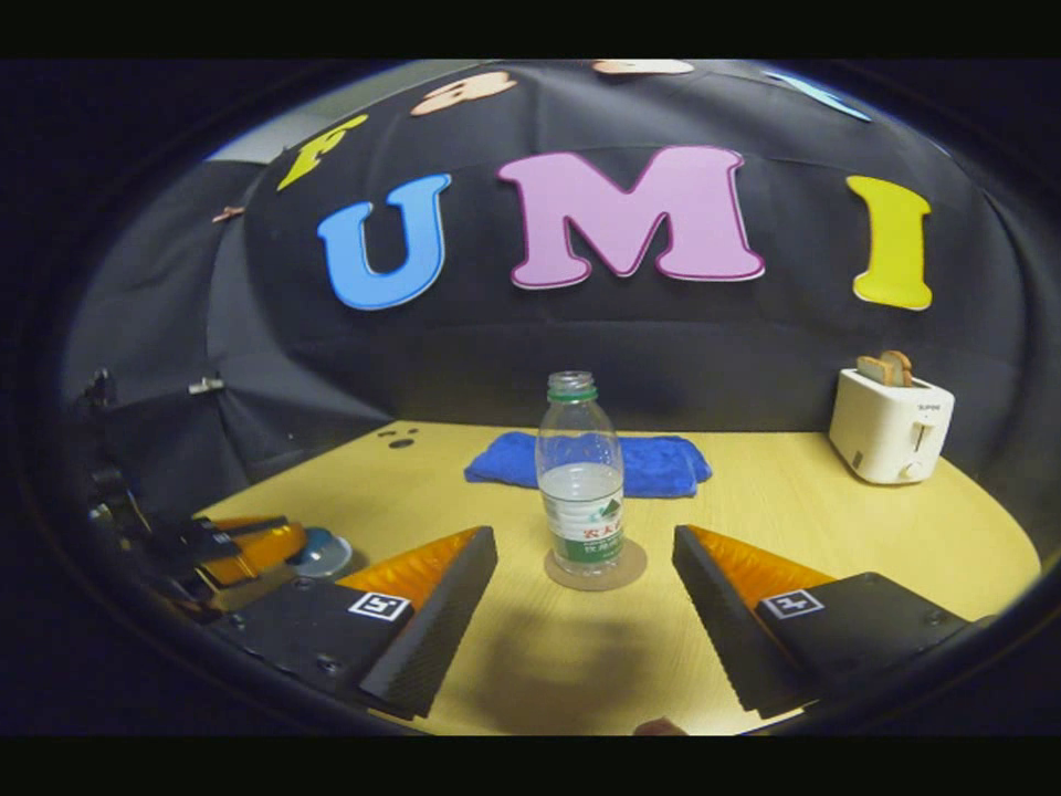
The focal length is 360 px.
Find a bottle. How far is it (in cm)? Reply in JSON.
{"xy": [579, 449], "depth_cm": 24.7}
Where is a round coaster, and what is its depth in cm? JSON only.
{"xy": [623, 573], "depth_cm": 31.3}
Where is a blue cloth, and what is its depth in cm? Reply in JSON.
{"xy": [663, 462], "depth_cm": 51.4}
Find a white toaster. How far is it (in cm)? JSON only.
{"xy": [874, 438], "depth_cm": 37.6}
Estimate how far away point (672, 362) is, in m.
0.588
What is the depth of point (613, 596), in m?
0.286
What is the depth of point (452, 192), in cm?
49.3
